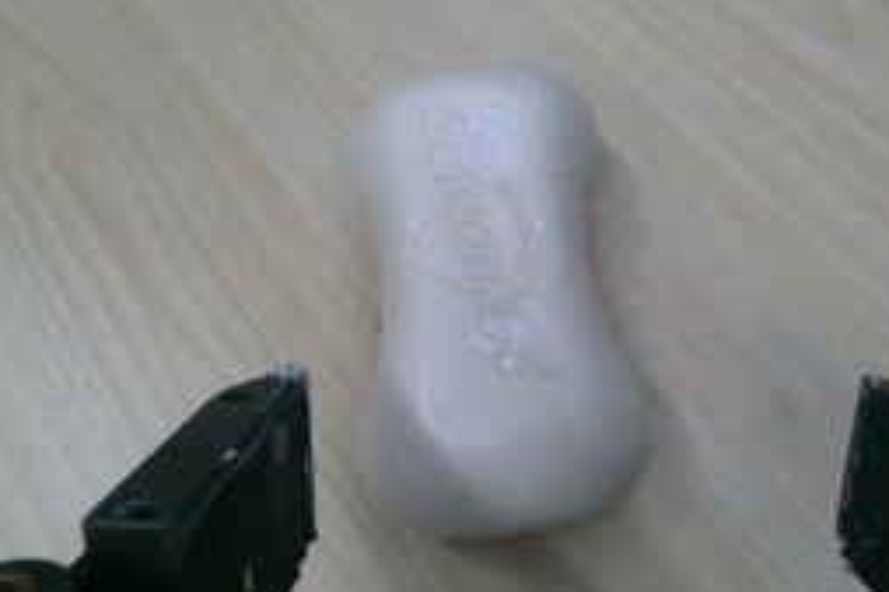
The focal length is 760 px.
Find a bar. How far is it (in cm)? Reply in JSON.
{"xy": [498, 327], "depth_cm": 12.9}
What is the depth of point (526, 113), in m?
0.14
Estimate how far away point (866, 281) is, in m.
0.16
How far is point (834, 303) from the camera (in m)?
0.16
